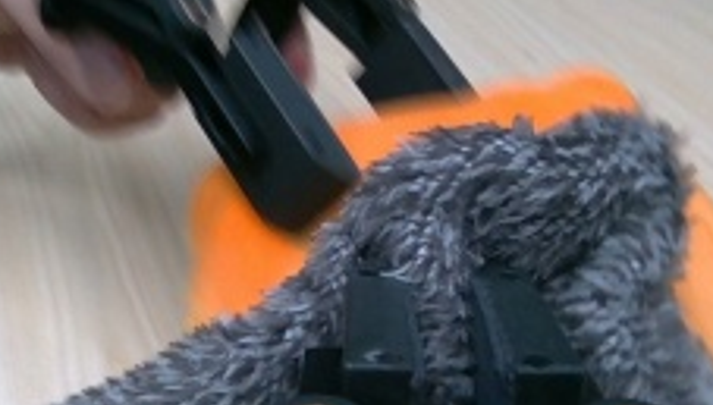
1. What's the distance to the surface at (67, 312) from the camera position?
~9.7 inches
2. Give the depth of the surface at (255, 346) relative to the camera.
~3.4 inches
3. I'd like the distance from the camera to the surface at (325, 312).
~3.5 inches
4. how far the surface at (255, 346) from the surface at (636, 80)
~15.4 inches
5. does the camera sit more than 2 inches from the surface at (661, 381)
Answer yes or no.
yes
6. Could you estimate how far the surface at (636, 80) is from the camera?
~16.5 inches
